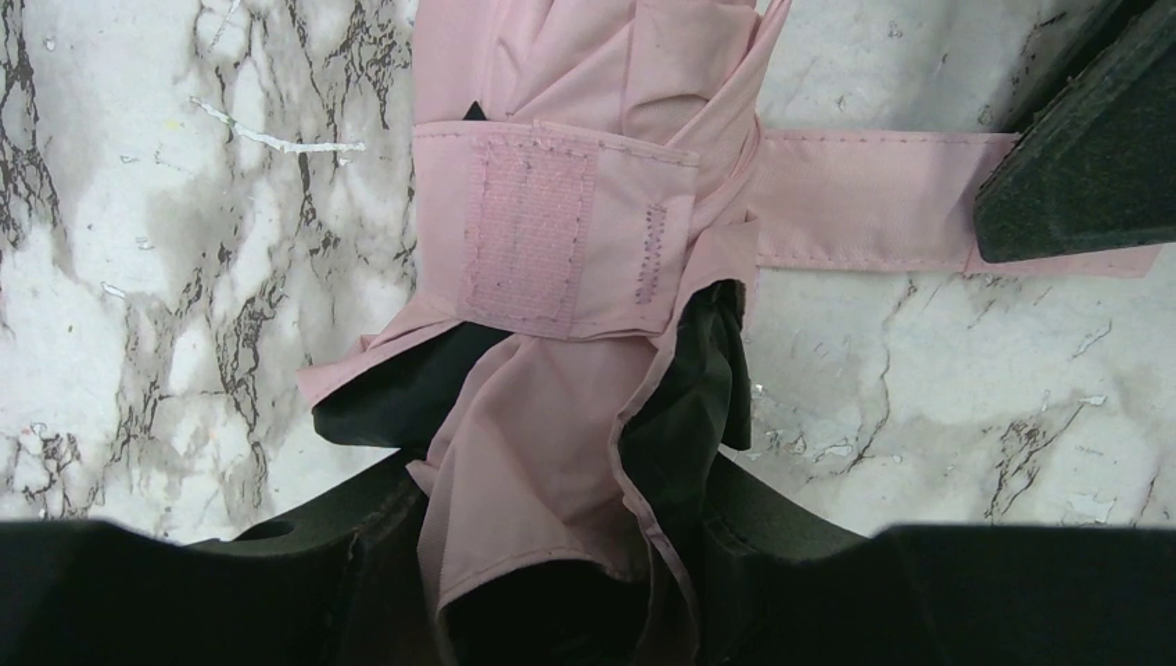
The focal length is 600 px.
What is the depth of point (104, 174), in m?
0.15
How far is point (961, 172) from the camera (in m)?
0.12
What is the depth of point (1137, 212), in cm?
9.7
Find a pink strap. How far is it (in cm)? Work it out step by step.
Position in the image: (863, 194)
Opposite edges: (953, 271), (956, 135)
Size in pixels = sqrt((956 - 953)^2 + (271 - 135)^2) = 136 px
Actual size ≈ 3.1 cm
Distance from the camera = focal length * actual size / size in pixels = 600 * 3.1 / 136 = 13.7 cm
